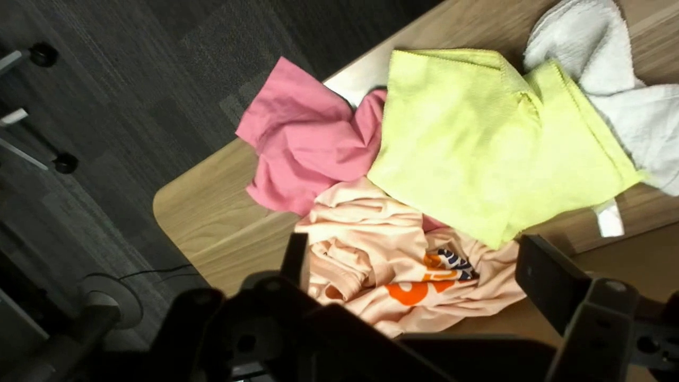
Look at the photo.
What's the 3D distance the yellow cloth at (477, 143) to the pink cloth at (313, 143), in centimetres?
16.6
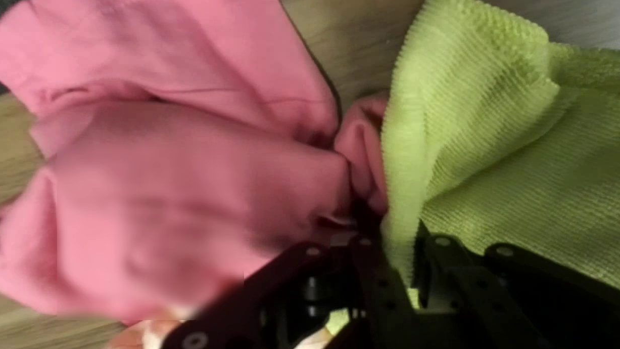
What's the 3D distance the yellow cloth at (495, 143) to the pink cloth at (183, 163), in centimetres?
12.1
